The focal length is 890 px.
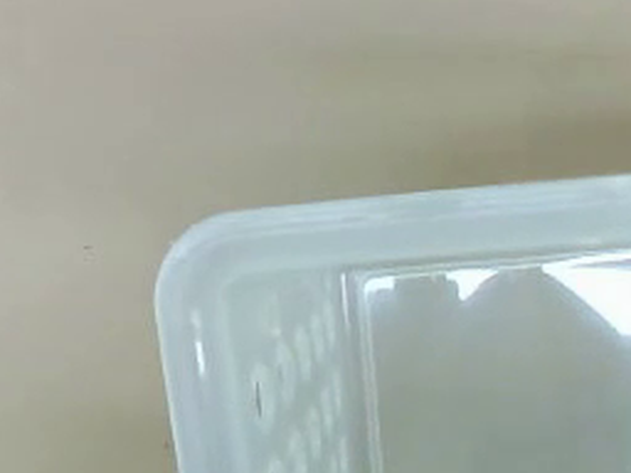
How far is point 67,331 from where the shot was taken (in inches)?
8.57

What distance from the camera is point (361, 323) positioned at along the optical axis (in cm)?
19.0

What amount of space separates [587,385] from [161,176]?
0.110 m

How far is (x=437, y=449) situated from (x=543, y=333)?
1.36 inches

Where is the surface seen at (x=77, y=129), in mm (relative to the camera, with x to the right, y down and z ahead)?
(-59, -27, 215)

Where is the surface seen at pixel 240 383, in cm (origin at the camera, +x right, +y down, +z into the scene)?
(-1.0, 1.9, 11.5)

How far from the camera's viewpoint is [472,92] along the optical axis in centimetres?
20.3

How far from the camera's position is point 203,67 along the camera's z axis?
21.1cm

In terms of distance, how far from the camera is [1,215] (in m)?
0.219

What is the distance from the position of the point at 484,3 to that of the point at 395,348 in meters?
0.082

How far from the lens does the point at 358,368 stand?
0.190 metres

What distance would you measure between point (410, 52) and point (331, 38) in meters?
0.019

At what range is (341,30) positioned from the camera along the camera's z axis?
0.676 feet

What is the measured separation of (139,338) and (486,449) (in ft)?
0.287

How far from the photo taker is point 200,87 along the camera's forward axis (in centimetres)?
21.1

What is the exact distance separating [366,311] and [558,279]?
4.2cm

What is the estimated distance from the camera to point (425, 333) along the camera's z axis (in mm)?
191

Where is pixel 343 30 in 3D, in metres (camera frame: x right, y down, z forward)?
(0.007, -0.048, 0.206)
